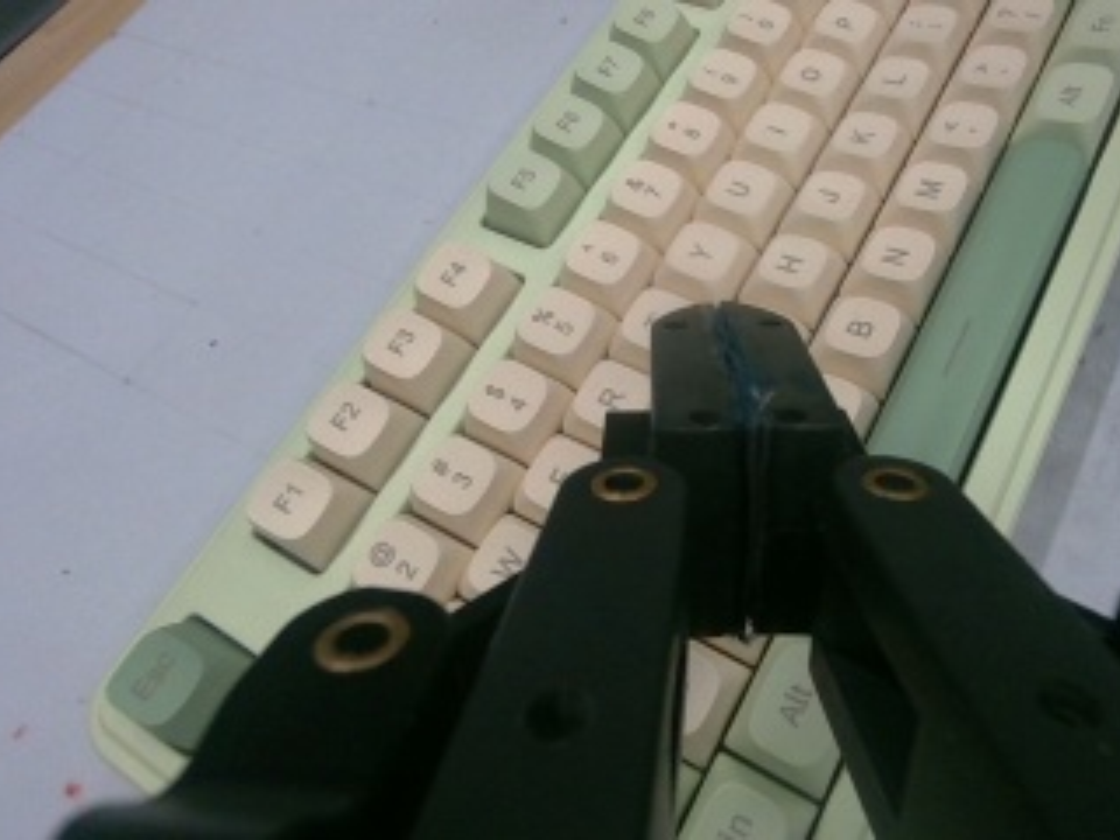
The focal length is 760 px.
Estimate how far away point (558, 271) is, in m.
0.171
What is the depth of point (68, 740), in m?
0.176
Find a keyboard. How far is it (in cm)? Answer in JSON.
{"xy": [862, 166], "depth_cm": 16.7}
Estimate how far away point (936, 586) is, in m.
0.063
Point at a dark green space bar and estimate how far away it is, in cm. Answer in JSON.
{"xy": [950, 376], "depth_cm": 14.1}
